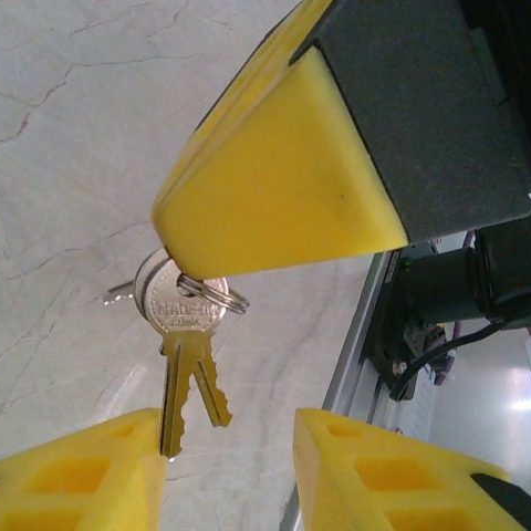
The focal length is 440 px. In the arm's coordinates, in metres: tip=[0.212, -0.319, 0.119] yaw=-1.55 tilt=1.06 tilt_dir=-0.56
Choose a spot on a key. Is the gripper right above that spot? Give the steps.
Key: at (170, 398)
Where the gripper would land: (38, 432)
Gap right in the picture ≈ -0.013 m, after correcting for the viewing angle (in raw pixels, the point is right of the landing spot)
Gap up in the picture ≈ 0.006 m
Picture right, in the arm's axes = (cos(yaw), sin(yaw)) = (cos(-1.55), sin(-1.55)) = (0.021, -1.000)
Picture up, in the arm's axes = (-sin(yaw), cos(yaw)) = (1.000, 0.021)
Move = gap right × picture right + gap up × picture up = -0.013 × (0.021, -1.000) + 0.006 × (1.000, 0.021) = (0.006, 0.013) m
Target = tip + move = (0.212, -0.319) + (0.006, 0.013) = (0.218, -0.306) m
Length of the move = √(0.006² + 0.013²) = 0.014 m
Lined up (within 0.02 m)? 0.014 < 0.02, so yes
